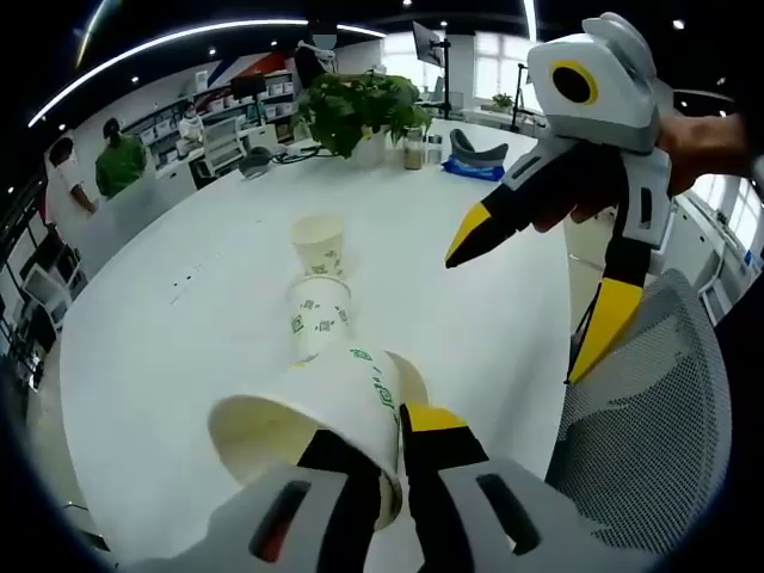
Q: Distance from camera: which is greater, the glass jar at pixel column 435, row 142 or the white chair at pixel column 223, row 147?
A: The white chair
